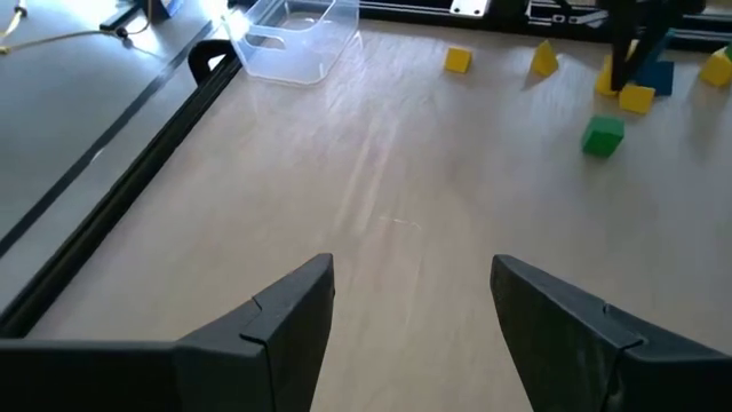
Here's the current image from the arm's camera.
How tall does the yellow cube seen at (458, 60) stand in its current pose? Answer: 2.0 centimetres
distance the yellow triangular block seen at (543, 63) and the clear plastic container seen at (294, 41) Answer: 32.2 centimetres
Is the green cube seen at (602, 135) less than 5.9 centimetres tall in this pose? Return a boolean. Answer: True
